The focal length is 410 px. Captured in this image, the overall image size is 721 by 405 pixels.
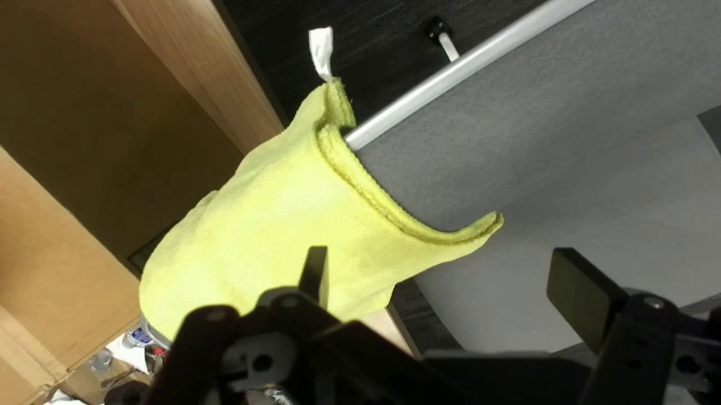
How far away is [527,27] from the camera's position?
0.491ft

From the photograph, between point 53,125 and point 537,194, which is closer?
point 53,125

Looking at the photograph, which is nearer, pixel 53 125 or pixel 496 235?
pixel 53 125

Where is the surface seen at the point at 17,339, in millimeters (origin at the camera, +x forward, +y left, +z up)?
(406, 338, -133)

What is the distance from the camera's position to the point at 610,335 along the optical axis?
3.71 inches

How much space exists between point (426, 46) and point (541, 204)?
0.656 meters

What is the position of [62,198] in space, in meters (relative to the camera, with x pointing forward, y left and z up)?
(0.331, 0.240, 0.005)

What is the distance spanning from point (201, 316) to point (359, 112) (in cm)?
120.0

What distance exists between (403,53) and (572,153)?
42.55 inches

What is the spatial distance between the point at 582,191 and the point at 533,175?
56.0 cm

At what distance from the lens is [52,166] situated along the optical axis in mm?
338

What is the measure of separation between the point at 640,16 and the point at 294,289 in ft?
0.485

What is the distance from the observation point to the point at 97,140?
15.29 inches

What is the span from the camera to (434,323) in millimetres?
1524

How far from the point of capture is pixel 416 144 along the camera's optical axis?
172 millimetres

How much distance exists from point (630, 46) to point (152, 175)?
41.3 cm

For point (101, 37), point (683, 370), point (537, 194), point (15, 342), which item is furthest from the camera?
point (537, 194)

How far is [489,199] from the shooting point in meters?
0.187

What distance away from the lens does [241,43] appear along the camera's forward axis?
52.8cm

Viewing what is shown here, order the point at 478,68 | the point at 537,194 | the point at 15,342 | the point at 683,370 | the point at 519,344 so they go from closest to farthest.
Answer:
1. the point at 683,370
2. the point at 478,68
3. the point at 15,342
4. the point at 537,194
5. the point at 519,344

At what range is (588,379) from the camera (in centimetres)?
8.0

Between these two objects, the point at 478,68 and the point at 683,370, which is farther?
the point at 478,68

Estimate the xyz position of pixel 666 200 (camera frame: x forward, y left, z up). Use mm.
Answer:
(644, -473, 7)
